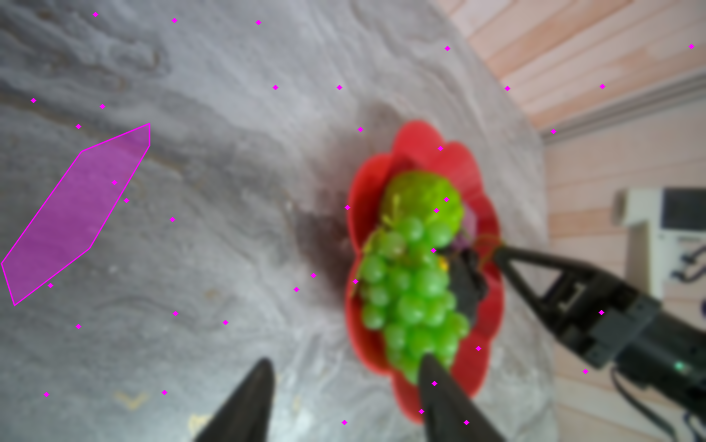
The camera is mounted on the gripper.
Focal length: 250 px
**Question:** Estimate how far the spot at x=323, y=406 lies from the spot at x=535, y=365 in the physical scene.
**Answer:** About 0.498 meters apart.

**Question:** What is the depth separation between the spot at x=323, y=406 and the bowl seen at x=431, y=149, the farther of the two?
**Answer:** 0.054 meters farther.

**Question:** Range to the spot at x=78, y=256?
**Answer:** Approximately 0.128 meters.

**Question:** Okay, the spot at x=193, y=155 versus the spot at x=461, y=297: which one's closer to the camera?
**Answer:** The spot at x=193, y=155 is nearer the lens.

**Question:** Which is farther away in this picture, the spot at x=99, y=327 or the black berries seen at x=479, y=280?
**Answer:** The black berries seen at x=479, y=280 is deeper.

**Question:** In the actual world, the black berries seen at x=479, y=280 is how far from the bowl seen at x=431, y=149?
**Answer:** It's about 0.144 meters.

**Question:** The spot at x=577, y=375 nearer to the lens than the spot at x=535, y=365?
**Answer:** No

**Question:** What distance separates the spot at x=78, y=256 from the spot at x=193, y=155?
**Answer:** They're about 0.078 meters apart.

